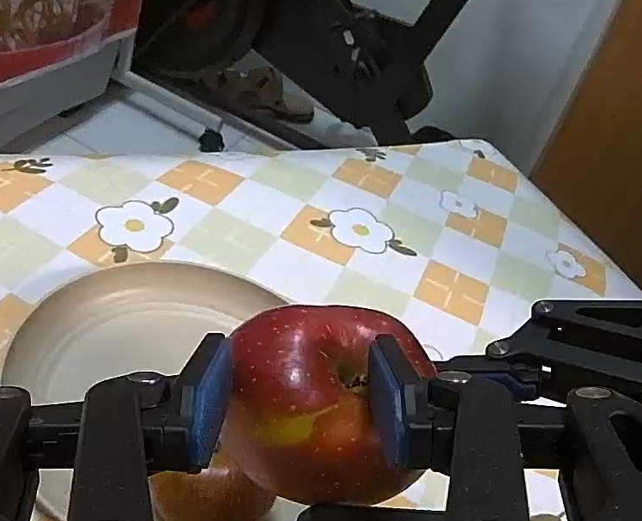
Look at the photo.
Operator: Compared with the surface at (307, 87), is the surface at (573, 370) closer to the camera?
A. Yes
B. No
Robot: A. Yes
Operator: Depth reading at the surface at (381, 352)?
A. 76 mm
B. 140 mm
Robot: B. 140 mm
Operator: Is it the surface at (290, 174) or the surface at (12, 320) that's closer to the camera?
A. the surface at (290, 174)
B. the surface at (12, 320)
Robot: B. the surface at (12, 320)
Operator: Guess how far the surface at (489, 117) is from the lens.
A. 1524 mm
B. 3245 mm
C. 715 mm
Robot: A. 1524 mm
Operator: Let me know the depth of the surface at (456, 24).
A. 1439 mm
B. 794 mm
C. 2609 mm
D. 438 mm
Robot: A. 1439 mm
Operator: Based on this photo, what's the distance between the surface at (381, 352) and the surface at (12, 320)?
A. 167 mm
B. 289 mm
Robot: B. 289 mm
